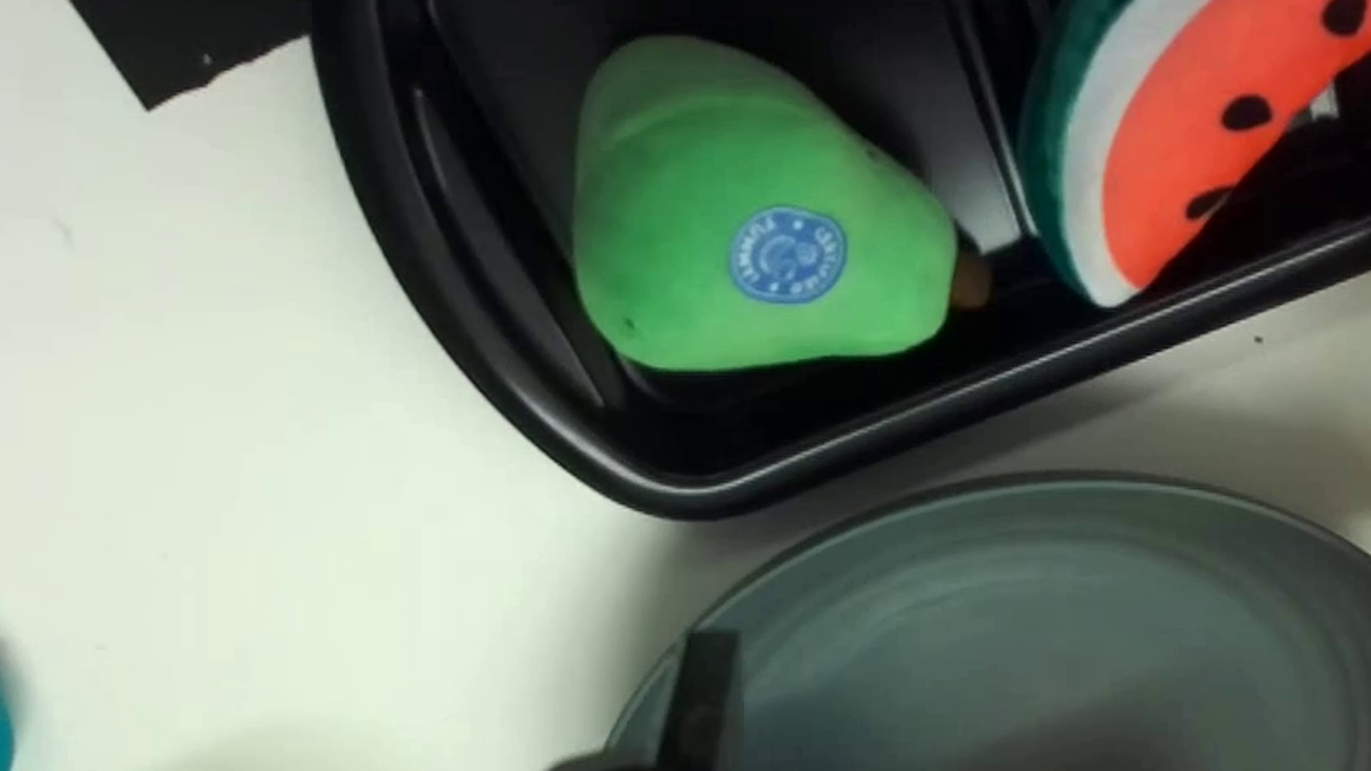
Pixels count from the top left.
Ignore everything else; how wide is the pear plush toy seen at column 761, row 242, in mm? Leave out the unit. 73
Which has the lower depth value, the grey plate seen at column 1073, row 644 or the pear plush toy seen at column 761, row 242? pear plush toy
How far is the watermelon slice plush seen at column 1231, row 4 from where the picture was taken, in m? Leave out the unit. 0.213
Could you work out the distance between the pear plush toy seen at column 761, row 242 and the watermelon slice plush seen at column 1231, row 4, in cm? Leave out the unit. 9.1
